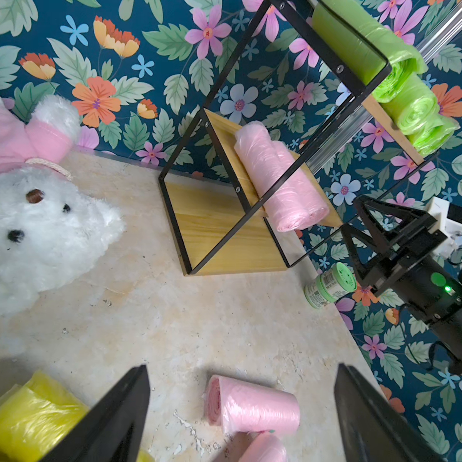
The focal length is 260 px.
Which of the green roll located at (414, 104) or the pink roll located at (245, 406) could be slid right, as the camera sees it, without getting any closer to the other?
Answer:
The green roll
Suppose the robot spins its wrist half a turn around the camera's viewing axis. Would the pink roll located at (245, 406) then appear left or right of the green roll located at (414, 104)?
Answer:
Right
